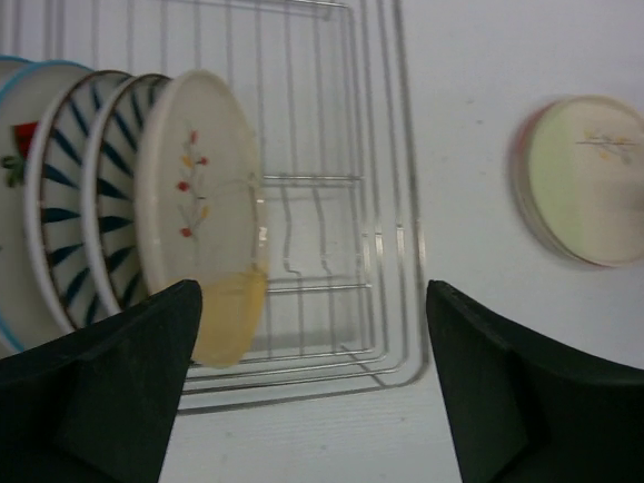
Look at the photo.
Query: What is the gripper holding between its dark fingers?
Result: Nothing
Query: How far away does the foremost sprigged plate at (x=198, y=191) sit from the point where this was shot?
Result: 10.6 inches
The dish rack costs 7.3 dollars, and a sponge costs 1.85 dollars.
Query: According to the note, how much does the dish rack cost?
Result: The dish rack costs 7.3 dollars.
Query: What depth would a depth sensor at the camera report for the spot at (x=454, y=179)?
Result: 19.2 inches
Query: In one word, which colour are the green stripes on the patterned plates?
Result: Blue
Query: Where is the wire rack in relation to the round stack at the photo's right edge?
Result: The wire rack is to the left of the round stack.
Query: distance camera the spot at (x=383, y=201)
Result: 18.3 inches
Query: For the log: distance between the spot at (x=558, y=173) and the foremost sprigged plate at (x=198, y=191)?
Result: 17.3 inches
